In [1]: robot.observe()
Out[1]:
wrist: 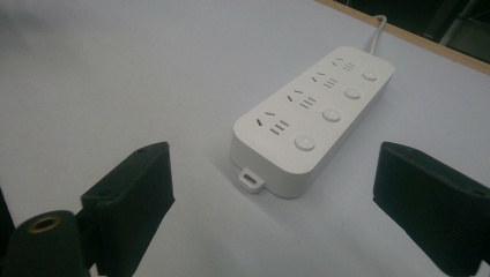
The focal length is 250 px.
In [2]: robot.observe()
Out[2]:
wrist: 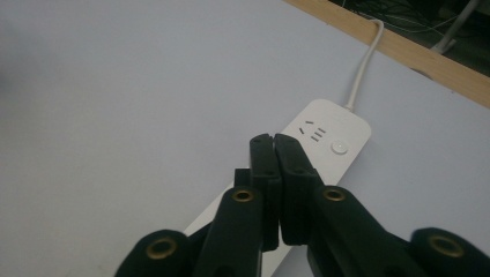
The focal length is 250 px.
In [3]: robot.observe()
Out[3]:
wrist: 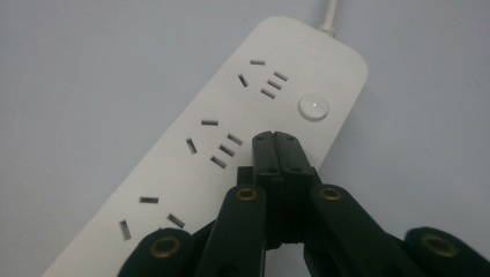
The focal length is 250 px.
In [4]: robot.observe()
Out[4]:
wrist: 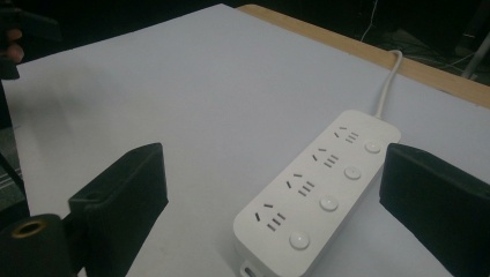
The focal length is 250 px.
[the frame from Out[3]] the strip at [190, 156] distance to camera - 10.9 centimetres
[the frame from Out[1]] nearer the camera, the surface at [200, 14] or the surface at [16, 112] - the surface at [16, 112]
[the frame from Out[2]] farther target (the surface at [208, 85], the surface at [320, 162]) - the surface at [208, 85]
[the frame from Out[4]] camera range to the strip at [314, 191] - 21.8 centimetres
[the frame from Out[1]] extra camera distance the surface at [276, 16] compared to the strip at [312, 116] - 20.4 centimetres
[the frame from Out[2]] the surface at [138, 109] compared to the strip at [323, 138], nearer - the strip at [323, 138]
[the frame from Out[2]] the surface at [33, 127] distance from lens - 27.1 centimetres
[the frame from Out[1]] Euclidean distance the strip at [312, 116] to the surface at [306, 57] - 15.3 centimetres
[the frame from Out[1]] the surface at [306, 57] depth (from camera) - 32.4 centimetres
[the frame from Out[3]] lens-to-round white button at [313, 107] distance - 11.9 centimetres
